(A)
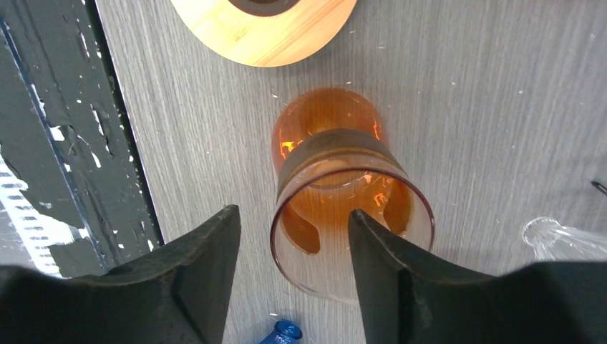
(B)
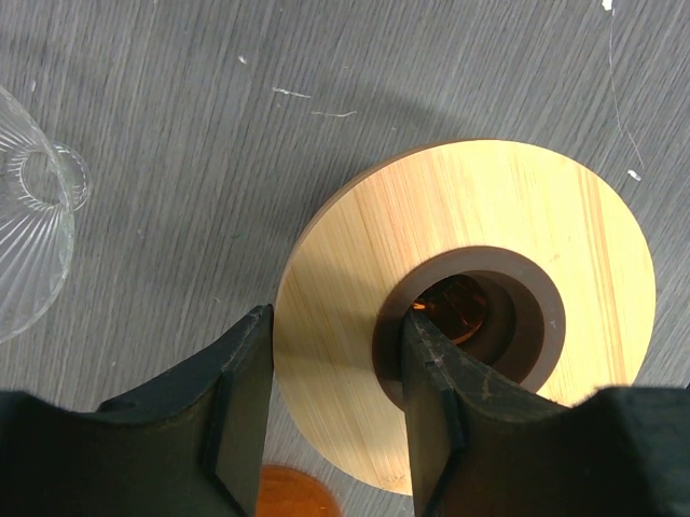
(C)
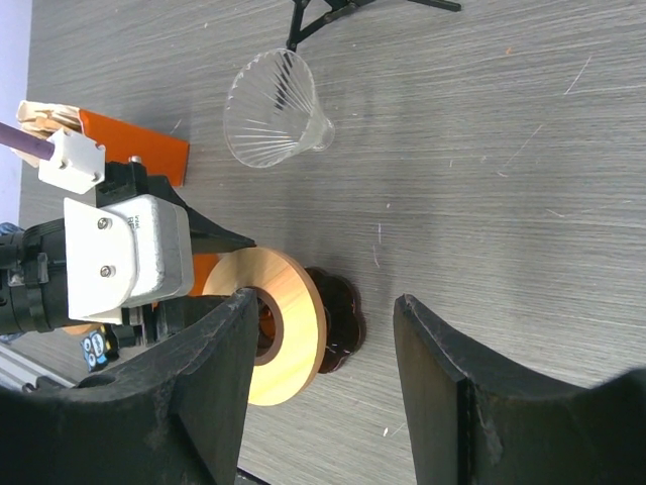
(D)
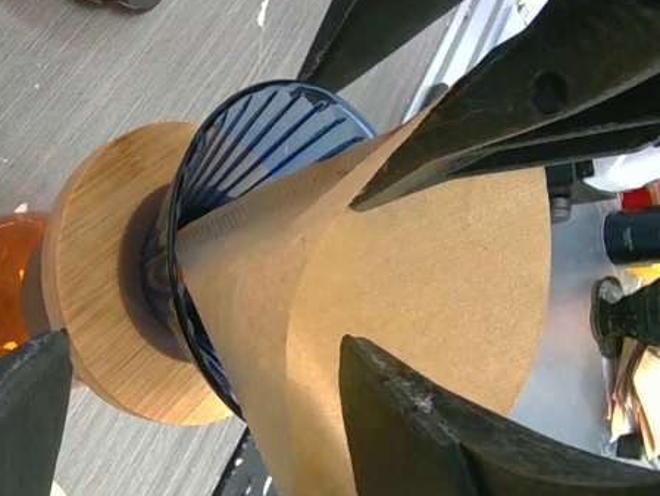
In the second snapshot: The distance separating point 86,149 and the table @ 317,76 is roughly 4.3 inches.
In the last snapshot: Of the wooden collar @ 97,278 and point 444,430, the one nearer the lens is point 444,430.
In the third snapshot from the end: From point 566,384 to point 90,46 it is 8.9 inches.
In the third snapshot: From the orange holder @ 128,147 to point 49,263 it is 10.2 inches.
